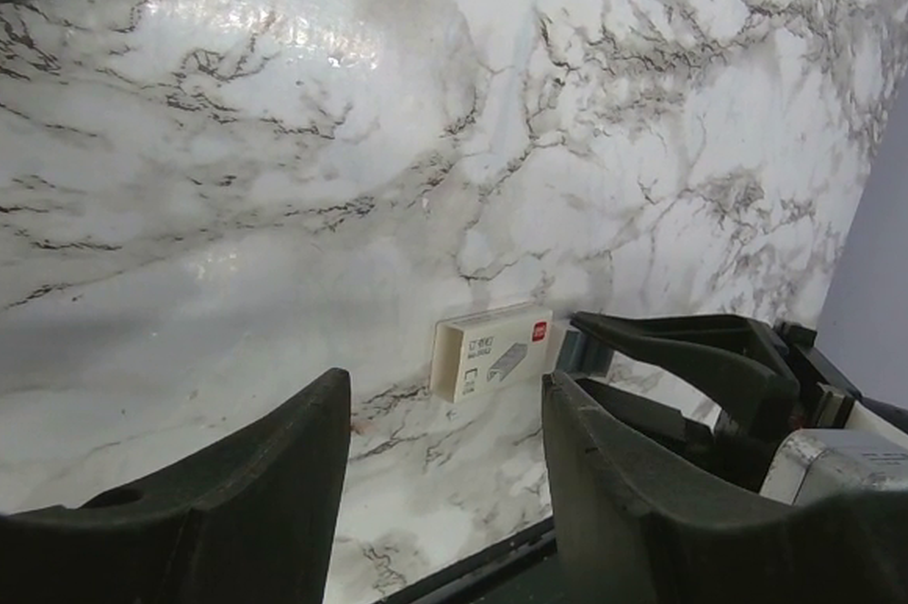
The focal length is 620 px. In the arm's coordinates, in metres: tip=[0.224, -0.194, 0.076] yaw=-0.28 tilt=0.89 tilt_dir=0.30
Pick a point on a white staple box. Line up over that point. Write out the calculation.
White staple box: at (493, 352)
Going straight down, the gripper lands at: (302, 305)
Offset right in the image: about 0.071 m
Offset up in the image: about -0.039 m
Image right, in the arm's axes = (cos(yaw), sin(yaw)) = (cos(-0.28), sin(-0.28)) = (0.961, -0.276)
Image up, in the arm's axes = (-sin(yaw), cos(yaw)) = (0.276, 0.961)
Move = offset right * image right + offset up * image up = 0.071 * (0.961, -0.276) + (-0.039) * (0.276, 0.961) = (0.057, -0.057) m
Goal = tip + move = (0.224, -0.194) + (0.057, -0.057) = (0.281, -0.251) m
Distance to move = sqrt(0.057^2 + (-0.057)^2) = 0.081 m
Lined up before moving (within 0.02 m)? 0.081 >= 0.02, so no
